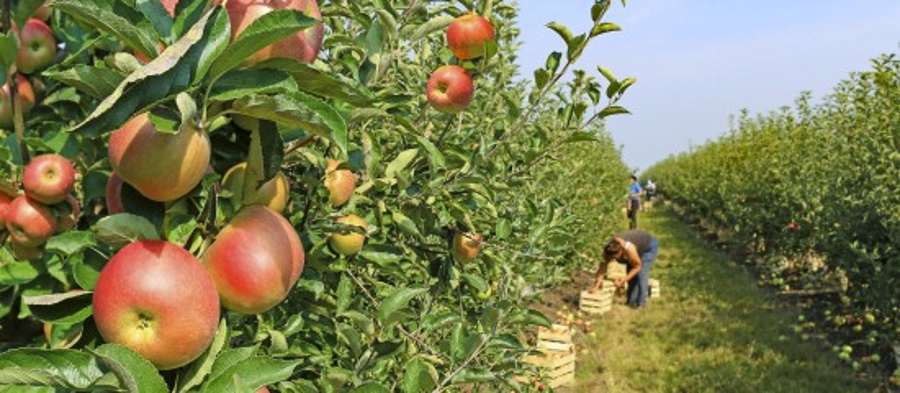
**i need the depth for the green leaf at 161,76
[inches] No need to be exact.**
21 inches.

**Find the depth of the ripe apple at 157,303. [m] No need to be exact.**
0.55 meters.

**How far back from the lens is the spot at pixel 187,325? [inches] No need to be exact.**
22 inches.

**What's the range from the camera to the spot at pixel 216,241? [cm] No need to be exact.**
59 centimeters.

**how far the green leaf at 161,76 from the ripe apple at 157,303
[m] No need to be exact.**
0.13 meters.

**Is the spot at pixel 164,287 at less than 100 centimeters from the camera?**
Yes.

